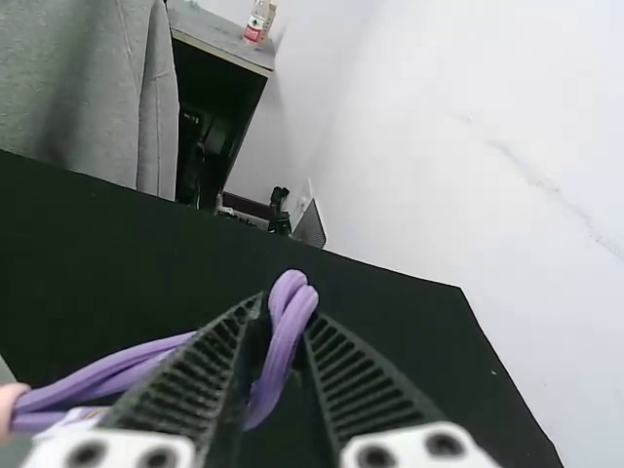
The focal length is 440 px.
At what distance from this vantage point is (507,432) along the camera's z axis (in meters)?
0.52

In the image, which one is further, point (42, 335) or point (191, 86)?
point (191, 86)

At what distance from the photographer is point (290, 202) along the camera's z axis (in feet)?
7.04

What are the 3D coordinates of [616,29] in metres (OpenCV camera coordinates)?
(0.465, -0.298, 0.653)

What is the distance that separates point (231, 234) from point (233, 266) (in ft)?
0.23

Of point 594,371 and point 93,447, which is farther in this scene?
point 594,371

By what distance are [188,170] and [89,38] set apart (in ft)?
4.60

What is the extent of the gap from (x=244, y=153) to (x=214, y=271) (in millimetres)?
1608

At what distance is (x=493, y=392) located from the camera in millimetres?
562

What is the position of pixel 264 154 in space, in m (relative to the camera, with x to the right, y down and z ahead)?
(-0.199, -0.348, 2.076)

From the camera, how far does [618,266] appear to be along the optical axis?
0.57 m

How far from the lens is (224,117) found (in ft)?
6.60

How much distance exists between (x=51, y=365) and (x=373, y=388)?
36.6 centimetres

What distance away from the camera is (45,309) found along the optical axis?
40.9cm

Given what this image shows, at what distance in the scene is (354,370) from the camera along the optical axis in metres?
0.10

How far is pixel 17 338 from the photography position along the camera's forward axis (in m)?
0.38

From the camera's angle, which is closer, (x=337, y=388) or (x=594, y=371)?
(x=337, y=388)

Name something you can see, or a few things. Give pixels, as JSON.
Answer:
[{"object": "doubled cord", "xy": [288, 302]}]
